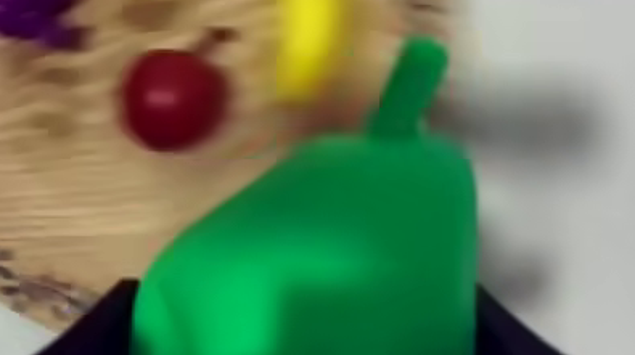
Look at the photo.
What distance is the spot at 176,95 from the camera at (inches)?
10.0
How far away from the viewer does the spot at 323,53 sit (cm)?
27.4
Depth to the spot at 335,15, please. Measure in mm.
276
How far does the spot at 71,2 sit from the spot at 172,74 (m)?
0.084
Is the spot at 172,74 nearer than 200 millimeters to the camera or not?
no
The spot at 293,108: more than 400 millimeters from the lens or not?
no
